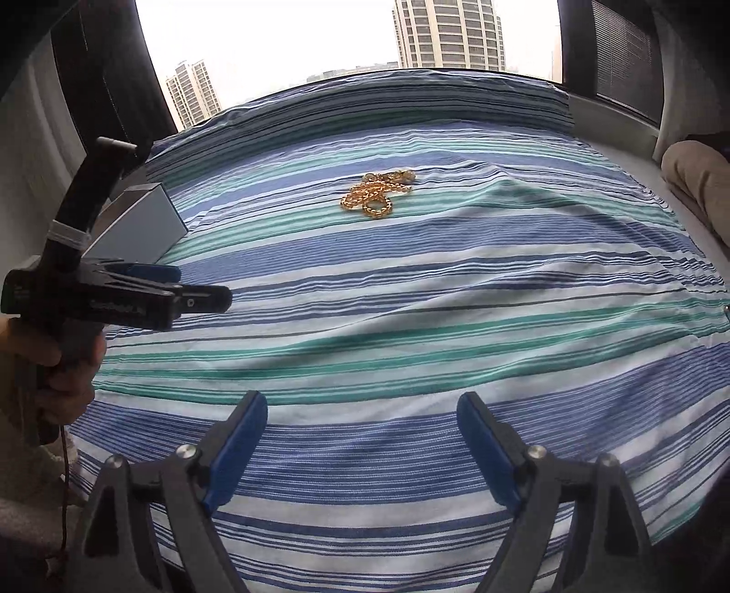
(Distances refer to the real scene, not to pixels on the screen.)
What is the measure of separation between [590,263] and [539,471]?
0.243m

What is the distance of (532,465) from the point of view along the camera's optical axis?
0.207ft

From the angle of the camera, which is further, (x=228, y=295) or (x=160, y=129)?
(x=160, y=129)

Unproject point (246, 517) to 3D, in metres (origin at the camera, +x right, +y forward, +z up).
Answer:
(-0.072, 0.131, -0.126)

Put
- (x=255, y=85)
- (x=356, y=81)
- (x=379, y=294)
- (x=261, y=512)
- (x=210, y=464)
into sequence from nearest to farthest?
(x=210, y=464)
(x=261, y=512)
(x=379, y=294)
(x=356, y=81)
(x=255, y=85)

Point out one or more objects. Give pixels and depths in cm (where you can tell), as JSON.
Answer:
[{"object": "window", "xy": [297, 41]}, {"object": "striped pillow", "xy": [365, 105], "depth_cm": 50.5}, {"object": "grey-blue box", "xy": [136, 224], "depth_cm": 29.7}]

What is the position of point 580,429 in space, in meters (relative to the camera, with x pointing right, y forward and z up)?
(0.138, 0.125, -0.072)

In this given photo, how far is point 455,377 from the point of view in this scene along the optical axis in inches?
6.69

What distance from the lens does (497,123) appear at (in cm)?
48.3

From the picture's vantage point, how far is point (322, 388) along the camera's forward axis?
18.2 centimetres

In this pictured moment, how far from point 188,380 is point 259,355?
0.075m

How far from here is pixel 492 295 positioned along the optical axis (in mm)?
199

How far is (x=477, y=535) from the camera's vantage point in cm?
10.6

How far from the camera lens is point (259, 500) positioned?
138 mm

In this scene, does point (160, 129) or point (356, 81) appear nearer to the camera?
point (356, 81)

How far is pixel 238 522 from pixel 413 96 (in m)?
0.742

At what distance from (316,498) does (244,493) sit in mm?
49

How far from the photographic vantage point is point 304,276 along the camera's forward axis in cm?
25.4
